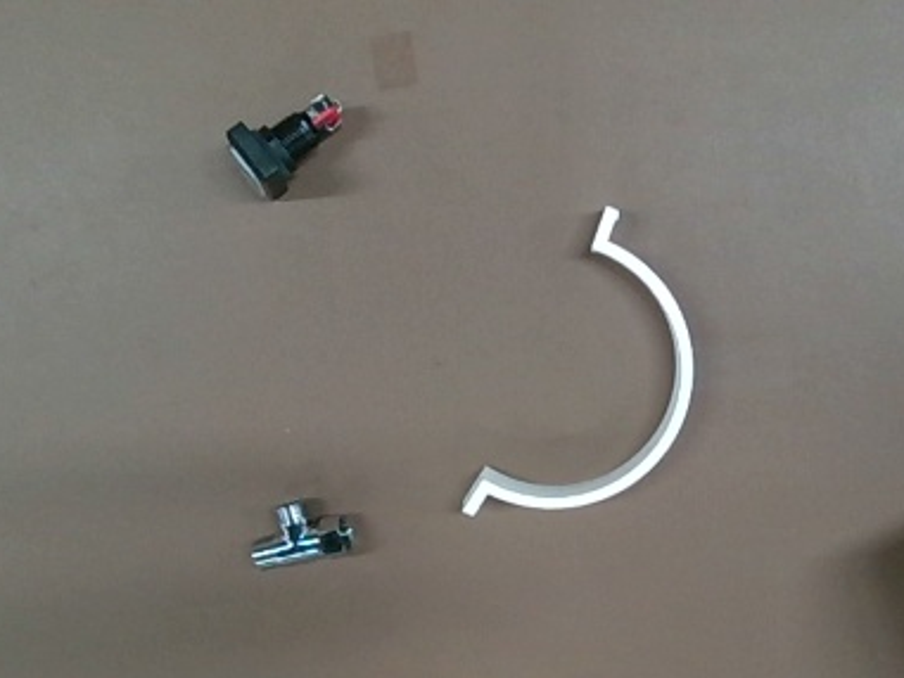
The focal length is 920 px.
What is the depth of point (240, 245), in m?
0.54
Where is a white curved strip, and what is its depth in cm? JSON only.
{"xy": [494, 484], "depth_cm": 54.3}
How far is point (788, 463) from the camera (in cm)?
54.9
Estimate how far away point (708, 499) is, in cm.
55.4
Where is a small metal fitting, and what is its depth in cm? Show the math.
Pixel: (300, 539)
Edges: (296, 501), (305, 559)
Apparent size = √((305 − 296)² + (559 − 501)²) = 59 px
Physical size ≈ 3.6 cm
Distance from the camera = focal length × physical size ÷ apparent size = 920 × 3.6 ÷ 59 = 56.1 cm
